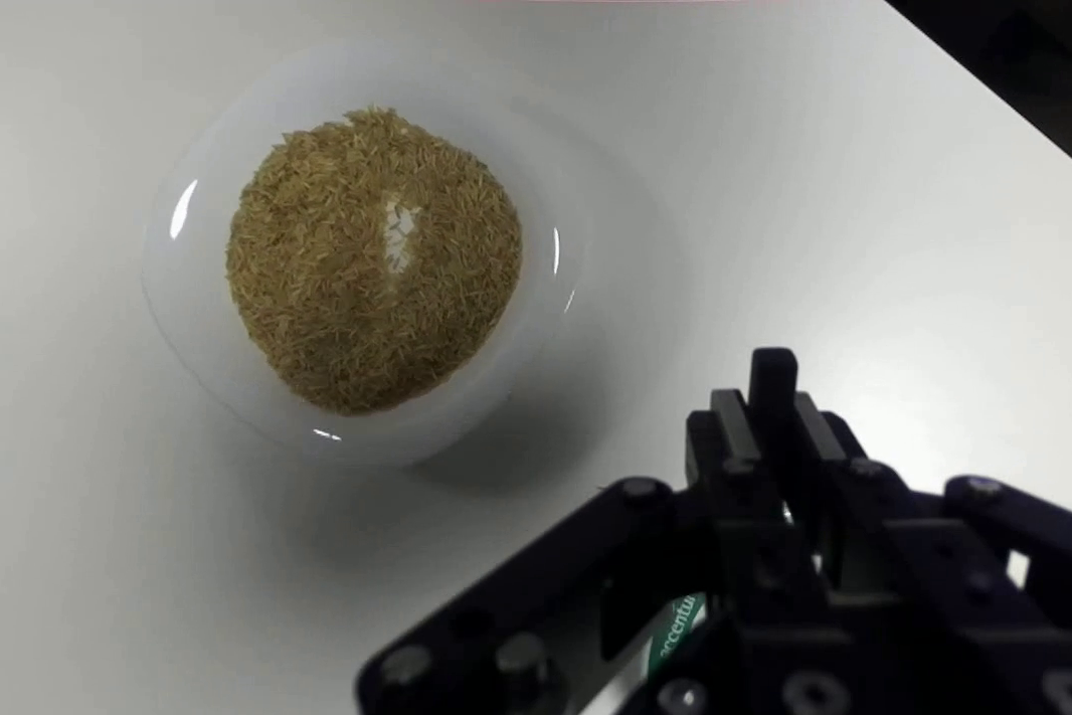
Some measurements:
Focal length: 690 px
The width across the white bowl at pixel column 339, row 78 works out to 21cm.
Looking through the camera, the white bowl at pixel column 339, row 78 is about 38cm away.
